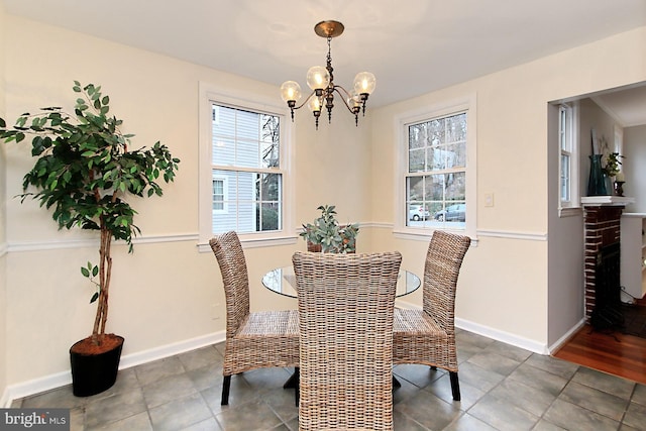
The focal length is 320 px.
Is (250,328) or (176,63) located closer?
(250,328)

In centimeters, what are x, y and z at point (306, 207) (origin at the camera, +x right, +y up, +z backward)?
(-18, 9, -353)

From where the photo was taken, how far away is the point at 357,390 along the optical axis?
1496mm

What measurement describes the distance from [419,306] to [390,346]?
251cm

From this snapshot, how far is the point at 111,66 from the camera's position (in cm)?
243

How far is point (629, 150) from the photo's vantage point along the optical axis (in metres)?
4.98

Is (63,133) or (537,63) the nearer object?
(63,133)

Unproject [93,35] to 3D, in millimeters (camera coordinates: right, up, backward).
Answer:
(-1678, 1313, -2346)

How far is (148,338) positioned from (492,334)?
305cm

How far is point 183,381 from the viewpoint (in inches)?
90.7

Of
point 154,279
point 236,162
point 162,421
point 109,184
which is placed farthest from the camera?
point 236,162

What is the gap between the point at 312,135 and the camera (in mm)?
3553

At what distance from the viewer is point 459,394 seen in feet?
6.81

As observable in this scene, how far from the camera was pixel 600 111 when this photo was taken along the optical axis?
147 inches

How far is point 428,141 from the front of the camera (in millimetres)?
3705

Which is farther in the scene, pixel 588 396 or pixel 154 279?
pixel 154 279

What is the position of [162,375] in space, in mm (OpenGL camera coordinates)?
(-1192, -1188, -2377)

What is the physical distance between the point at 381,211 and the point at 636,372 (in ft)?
8.68

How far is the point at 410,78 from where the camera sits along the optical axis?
3.13 metres

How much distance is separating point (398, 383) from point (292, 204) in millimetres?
1943

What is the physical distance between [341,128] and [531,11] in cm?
211

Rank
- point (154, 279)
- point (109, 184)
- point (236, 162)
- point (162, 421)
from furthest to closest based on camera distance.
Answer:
1. point (236, 162)
2. point (154, 279)
3. point (109, 184)
4. point (162, 421)

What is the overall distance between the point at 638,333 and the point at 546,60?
2748mm
